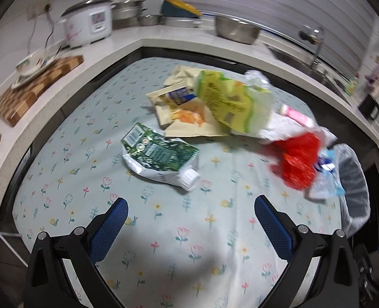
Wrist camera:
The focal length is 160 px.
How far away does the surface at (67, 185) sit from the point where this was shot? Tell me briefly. 19.6 centimeters from the camera.
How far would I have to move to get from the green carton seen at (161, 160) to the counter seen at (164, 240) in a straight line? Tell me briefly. Roughly 11.0 centimeters in a straight line.
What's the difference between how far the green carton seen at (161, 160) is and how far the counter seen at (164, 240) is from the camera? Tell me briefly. 4.2 centimeters farther.
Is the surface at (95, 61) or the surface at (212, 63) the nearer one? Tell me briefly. The surface at (95, 61) is closer.
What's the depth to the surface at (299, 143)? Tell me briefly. Looks like 21.2 centimeters.
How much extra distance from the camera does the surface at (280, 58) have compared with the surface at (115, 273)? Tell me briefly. The surface at (280, 58) is 62.4 centimeters farther back.
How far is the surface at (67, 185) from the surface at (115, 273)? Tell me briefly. Somewhere around 15.9 centimeters.
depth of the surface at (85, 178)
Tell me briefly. It's about 21.0 centimeters away.
